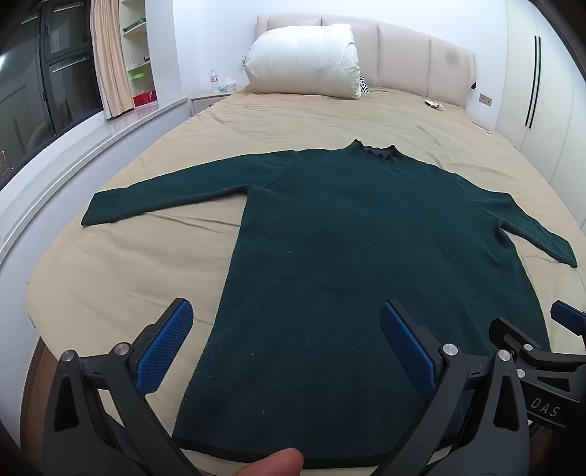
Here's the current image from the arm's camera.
- camera distance difference point x=111, y=123 vs point x=412, y=286: 120.2 cm
- point x=178, y=103 or point x=225, y=220 in front: point x=225, y=220
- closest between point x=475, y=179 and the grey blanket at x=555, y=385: can't see any grey blanket
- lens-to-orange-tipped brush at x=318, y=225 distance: not in view
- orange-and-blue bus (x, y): not found
